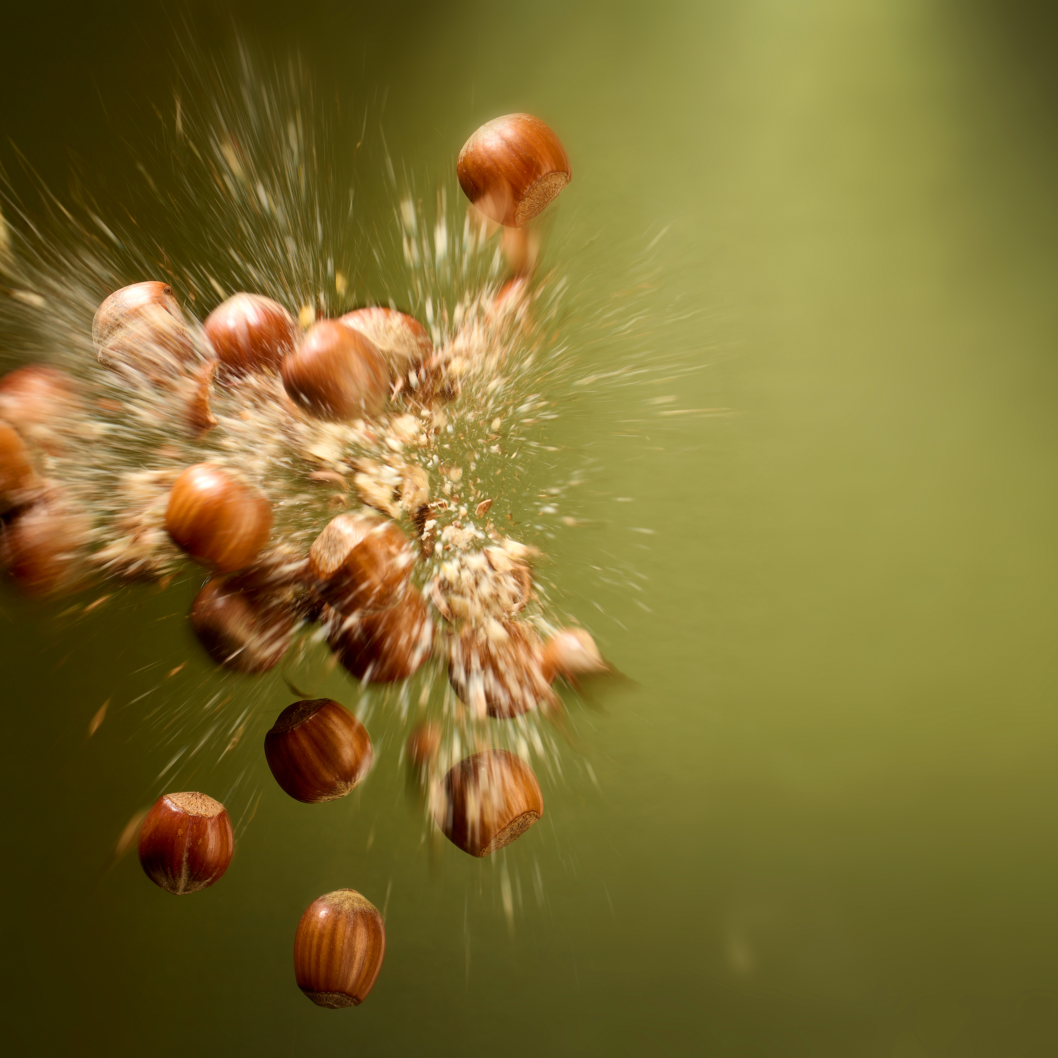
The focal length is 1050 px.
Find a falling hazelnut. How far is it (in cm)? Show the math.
Location: (338, 948)
Opposite edges: (330, 1007), (347, 890)
Size in pixels = √((347 − 330)² + (1007 − 890)²) = 118 px
True size ≈ 2.2 cm
Distance = focal length × true size ÷ size in pixels = 1050 × 2.2 ÷ 118 = 19.6 cm
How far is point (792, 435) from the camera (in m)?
0.273
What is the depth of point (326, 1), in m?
0.272
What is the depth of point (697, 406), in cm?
27.4
